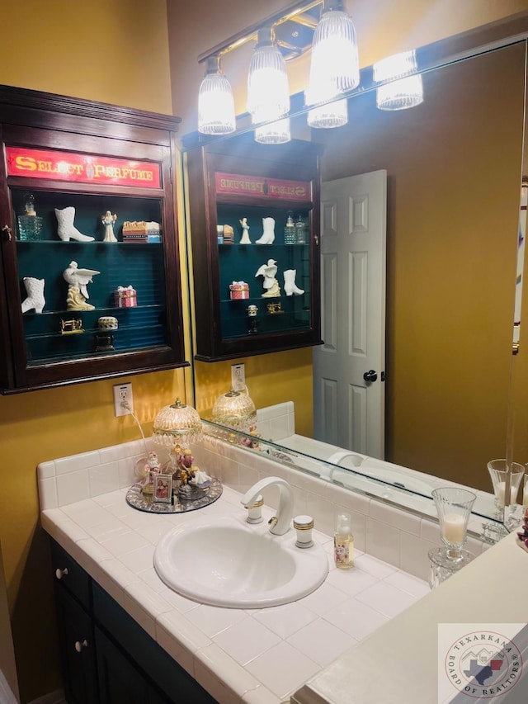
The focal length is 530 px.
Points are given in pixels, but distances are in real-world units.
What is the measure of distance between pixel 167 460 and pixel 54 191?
1041 millimetres

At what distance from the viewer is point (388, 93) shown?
133cm

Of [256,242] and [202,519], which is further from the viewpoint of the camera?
[256,242]

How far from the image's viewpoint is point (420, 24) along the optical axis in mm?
1218

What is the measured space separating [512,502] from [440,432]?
222mm

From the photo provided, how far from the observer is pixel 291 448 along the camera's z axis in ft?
5.60

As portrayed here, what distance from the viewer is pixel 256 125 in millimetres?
1687

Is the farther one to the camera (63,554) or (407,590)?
(63,554)

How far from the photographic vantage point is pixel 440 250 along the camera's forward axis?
1.24 meters

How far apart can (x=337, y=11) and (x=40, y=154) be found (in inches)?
36.5

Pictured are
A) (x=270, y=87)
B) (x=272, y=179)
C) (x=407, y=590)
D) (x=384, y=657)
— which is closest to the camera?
(x=384, y=657)

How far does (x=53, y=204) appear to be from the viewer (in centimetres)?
168

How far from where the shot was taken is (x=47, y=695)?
1.86 meters

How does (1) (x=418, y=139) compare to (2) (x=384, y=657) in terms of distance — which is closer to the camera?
(2) (x=384, y=657)

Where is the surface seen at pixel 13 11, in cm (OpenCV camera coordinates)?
(-75, -102, 157)

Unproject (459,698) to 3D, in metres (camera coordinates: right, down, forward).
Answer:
(0.23, 0.41, 0.63)

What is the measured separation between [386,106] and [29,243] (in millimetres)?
1116

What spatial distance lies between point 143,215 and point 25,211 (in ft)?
1.33

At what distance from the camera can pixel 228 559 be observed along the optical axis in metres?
1.53

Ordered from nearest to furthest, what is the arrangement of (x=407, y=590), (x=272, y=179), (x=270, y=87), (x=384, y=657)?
(x=384, y=657)
(x=407, y=590)
(x=270, y=87)
(x=272, y=179)

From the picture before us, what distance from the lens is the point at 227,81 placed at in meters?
1.67

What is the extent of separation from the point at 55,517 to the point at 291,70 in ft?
5.16

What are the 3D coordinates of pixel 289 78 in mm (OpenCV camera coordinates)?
(78, -821, 1585)
